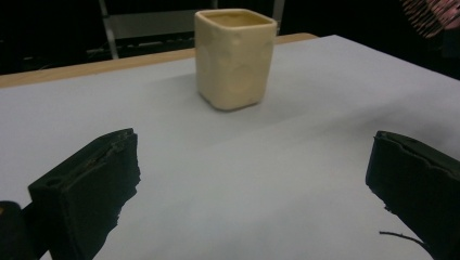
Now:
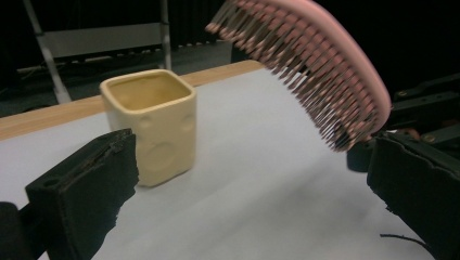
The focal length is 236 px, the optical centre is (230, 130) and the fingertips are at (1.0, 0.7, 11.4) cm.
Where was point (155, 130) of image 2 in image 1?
[242, 49]
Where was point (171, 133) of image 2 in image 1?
[253, 57]
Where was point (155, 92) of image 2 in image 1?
[241, 22]
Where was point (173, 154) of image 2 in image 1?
[249, 80]
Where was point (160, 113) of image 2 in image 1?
[249, 32]
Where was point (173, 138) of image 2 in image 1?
[253, 63]
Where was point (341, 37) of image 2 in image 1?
out of view
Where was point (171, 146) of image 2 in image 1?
[250, 71]
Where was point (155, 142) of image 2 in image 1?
[240, 62]
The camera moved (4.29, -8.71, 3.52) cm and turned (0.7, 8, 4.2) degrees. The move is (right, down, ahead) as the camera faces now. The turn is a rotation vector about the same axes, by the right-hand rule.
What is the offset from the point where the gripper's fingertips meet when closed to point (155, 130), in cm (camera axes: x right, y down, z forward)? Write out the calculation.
In image 1: (242, 49)
Lens distortion: small
Without the rotation = (242, 49) rotated by (-0.7, -8, -4.2) degrees = (203, 52)
Disparity in y = 52 - 130 = -78 px
Pixels from centre = 52 - 130 = -78 px
Depth = (focal length * move down - pixels from centre * move ahead) / disparity = (236 * (-8.71) - (-78) * 3.52) / (-78) = (-2055.56 - (-274.56)) / (-78) = -1781 / (-78) = 22.8 cm
Right of the camera = (x - centre x) * depth / focal length = (155 - 230) * 22.8 / 236 = -7.2 cm
Down from the camera = (y - centre y) * depth / focal length = (130 - 130) * 22.8 / 236 = 0.0 cm
Offset = (right, down, depth) - fingertips = (-7.2, 0.0, 22.8) - (1.0, 0.7, 11.4) = (-8.2, -0.7, 11.4) cm
Between the fingers? no
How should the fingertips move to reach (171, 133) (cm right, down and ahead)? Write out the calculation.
In image 1: (253, 57)
Lens distortion: small
Without the rotation = (253, 57) rotated by (-0.7, -8, -4.2) degrees = (215, 60)
Disparity in y = 60 - 133 = -73 px
Pixels from centre = 60 - 130 = -70 px
Depth = (focal length * move down - pixels from centre * move ahead) / disparity = (236 * (-8.71) - (-70) * 3.52) / (-73) = (-2055.56 - (-246.4)) / (-73) = -1809.16 / (-73) = 24.8 cm
Right of the camera = (x - centre x) * depth / focal length = (171 - 230) * 24.8 / 236 = -6.2 cm
Down from the camera = (y - centre y) * depth / focal length = (133 - 130) * 24.8 / 236 = 0.3 cm
Offset = (right, down, depth) - fingertips = (-6.2, 0.3, 24.8) - (1.0, 0.7, 11.4) = (-7.2, -0.4, 13.4) cm
Between the fingers? no
